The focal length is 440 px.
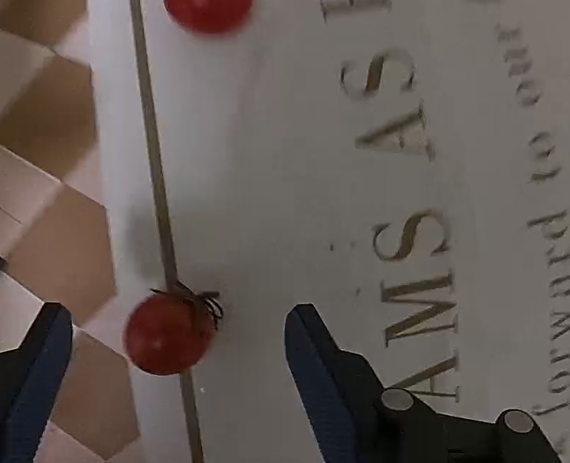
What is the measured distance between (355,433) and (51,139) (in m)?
0.157

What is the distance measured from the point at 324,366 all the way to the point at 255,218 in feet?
0.248

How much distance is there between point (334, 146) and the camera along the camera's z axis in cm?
15.5

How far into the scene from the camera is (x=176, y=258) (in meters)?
0.157

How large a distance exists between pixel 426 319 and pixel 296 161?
2.93 inches

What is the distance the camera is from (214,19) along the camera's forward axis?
138 mm

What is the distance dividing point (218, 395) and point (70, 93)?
13.4 centimetres

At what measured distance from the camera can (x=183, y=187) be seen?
0.515 ft

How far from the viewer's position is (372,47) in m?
0.155

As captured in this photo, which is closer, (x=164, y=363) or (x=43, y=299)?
(x=164, y=363)

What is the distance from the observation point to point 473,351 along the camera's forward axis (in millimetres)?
152

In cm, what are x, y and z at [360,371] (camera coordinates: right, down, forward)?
(1.7, 2.9, 9.0)

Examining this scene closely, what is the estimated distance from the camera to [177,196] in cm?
15.7

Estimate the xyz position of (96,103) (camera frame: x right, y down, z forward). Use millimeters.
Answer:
(-74, -51, 158)

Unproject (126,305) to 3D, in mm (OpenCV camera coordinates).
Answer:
(-59, 29, 157)

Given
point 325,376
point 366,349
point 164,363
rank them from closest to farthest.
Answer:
point 325,376 < point 164,363 < point 366,349

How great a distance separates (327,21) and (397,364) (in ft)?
0.422

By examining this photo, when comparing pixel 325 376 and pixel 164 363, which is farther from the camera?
pixel 164 363

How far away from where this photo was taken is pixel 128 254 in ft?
0.517

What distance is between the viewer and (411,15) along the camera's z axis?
15.4cm

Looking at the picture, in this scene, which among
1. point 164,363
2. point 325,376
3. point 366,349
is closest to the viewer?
point 325,376

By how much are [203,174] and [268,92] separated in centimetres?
3.9

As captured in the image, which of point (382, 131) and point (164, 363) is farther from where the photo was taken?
point (382, 131)
